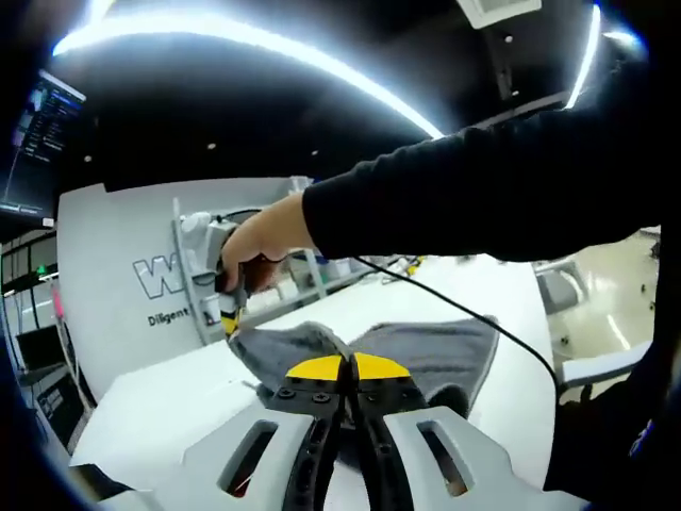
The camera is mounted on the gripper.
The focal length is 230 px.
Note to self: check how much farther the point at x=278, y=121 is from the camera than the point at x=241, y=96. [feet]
2.1 ft

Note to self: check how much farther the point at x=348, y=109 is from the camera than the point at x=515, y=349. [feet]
8.0 ft

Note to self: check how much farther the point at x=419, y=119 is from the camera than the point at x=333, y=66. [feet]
4.4 ft

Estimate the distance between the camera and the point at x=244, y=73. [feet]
5.0 ft

